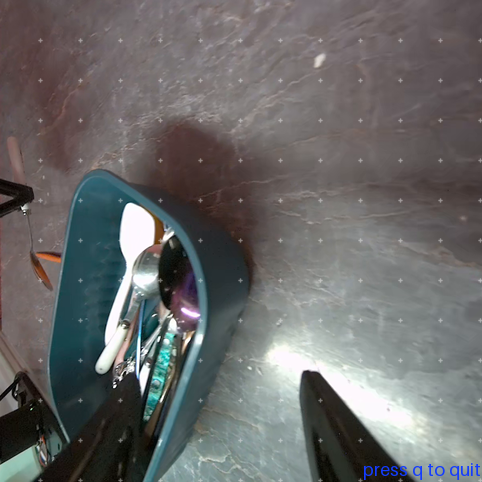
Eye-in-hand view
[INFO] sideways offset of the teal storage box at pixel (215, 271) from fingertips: 0.004 m to the left
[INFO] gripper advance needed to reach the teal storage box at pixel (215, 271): 0.067 m
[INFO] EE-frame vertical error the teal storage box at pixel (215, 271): 0.002 m up
